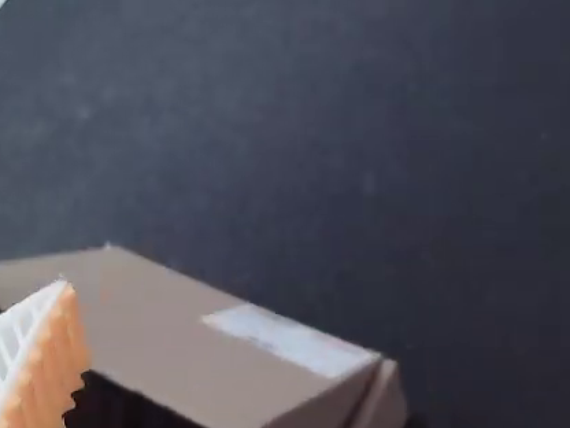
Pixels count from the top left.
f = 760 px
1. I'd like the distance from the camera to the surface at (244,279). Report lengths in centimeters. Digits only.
48.1
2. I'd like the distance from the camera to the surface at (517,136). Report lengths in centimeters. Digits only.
48.9
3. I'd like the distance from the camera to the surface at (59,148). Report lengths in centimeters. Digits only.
58.3
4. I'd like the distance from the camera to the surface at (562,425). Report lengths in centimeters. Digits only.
38.2
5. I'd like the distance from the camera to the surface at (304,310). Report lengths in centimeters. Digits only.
45.9
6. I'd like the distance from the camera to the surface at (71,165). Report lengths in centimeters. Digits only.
57.1
